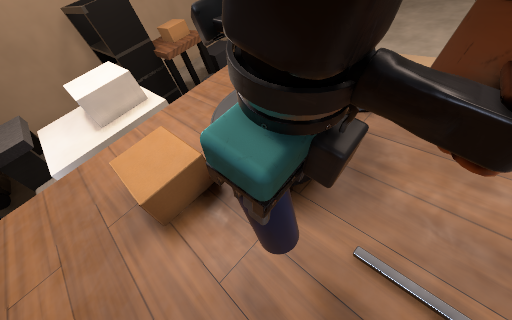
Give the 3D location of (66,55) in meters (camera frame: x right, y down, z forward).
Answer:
(-2.140, -1.180, 2.601)

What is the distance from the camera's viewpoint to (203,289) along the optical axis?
1.395ft

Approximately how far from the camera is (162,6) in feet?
10.020

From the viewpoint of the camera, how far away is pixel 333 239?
0.425 metres

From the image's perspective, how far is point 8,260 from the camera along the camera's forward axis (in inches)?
23.63

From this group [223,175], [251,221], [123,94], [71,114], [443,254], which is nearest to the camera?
[223,175]

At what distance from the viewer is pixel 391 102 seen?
8.7cm

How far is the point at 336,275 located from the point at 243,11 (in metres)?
0.412

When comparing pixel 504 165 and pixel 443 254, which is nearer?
pixel 504 165

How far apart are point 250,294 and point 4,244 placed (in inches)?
29.03

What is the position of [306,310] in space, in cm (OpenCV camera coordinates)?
(8.0, 23.8, 36.3)

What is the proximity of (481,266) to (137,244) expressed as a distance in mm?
638

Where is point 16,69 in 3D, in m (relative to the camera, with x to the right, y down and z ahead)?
(-2.477, -0.936, 2.382)

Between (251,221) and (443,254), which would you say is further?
(443,254)

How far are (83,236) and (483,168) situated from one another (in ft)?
2.470

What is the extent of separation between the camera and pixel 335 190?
0.492 m

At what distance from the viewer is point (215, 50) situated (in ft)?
9.227

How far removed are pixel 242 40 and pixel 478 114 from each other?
0.282 ft

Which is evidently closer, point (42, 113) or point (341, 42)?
point (341, 42)

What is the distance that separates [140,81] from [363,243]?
2.434 m

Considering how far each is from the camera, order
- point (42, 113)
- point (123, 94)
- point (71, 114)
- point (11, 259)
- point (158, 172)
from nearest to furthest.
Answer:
point (158, 172) → point (11, 259) → point (123, 94) → point (71, 114) → point (42, 113)

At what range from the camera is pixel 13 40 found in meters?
2.291

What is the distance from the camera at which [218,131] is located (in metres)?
0.118
